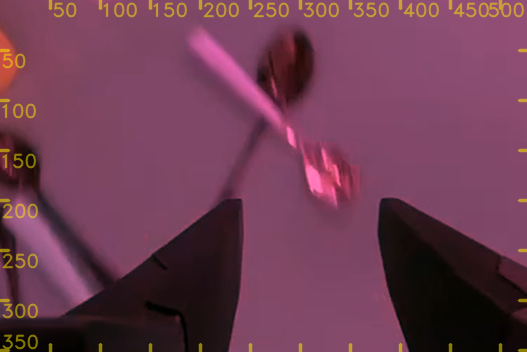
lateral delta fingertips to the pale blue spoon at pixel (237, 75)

left by 39 millimeters

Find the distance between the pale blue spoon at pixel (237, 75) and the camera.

315 millimeters

